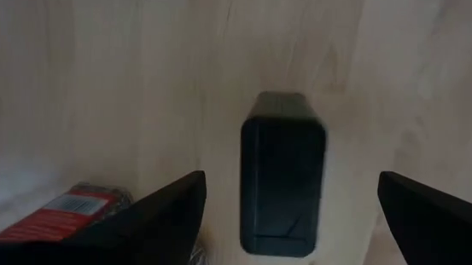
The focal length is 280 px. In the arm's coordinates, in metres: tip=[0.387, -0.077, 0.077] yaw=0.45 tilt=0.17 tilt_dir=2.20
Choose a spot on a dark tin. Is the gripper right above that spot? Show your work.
Dark tin: at (283, 175)
Spot straight below the gripper: (294, 184)
Error right in the image ≈ -0.004 m
Error up in the image ≈ 0.006 m
Image right, in the arm's axes = (cos(yaw), sin(yaw)) = (cos(0.45), sin(0.45)) = (0.900, 0.435)
Image up, in the arm's axes = (-sin(yaw), cos(yaw)) = (-0.435, 0.900)
Move = error right * image right + error up * image up = -0.004 * (0.900, 0.435) + 0.006 * (-0.435, 0.900) = (-0.006, 0.004) m
Target = tip + move = (0.387, -0.077) + (-0.006, 0.004) = (0.381, -0.073) m
Length of the move = sqrt((-0.006)^2 + 0.004^2) = 0.007 m
Lined up (within 0.02 m)? 0.007 < 0.02, so yes
